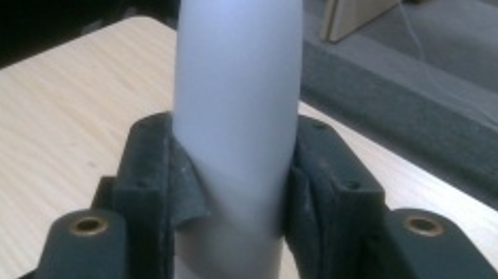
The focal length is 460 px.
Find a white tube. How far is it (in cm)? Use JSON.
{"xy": [239, 18], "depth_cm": 8.1}
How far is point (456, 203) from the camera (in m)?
0.369
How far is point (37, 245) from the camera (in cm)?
33.4
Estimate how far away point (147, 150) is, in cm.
8.6
